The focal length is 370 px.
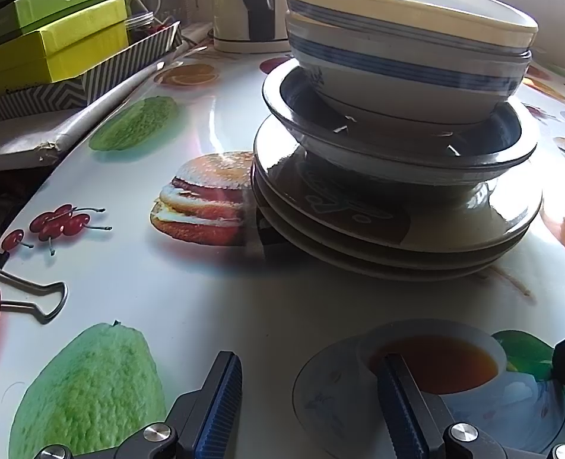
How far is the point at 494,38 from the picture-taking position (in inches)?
3.68

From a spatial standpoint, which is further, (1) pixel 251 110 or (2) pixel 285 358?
(1) pixel 251 110

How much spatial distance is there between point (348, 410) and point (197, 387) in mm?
55

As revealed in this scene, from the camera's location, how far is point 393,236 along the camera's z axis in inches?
5.09

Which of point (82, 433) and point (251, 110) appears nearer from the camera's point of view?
point (82, 433)

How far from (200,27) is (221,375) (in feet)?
2.126

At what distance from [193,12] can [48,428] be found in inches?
28.58

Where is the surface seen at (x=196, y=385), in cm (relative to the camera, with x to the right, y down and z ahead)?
(-3.2, 5.6, 12.1)

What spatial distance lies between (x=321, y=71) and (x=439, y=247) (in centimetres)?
7.8

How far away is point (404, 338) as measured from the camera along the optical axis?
5.16 inches

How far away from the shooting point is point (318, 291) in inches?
5.90

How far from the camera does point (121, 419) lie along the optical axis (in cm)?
11.1

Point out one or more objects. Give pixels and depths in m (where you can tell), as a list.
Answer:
- patterned tray [70,91]: 0.324 m
- fruit-print table [203,300]: 0.149 m
- binder clip [7,287]: 0.160 m
- dark-rimmed deep dish [392,142]

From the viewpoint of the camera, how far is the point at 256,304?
0.146m

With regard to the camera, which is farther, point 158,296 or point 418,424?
point 158,296

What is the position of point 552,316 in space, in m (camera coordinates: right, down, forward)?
(0.124, 0.037, 0.131)

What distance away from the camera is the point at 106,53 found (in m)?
0.387

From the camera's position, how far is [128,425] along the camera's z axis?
0.109 m
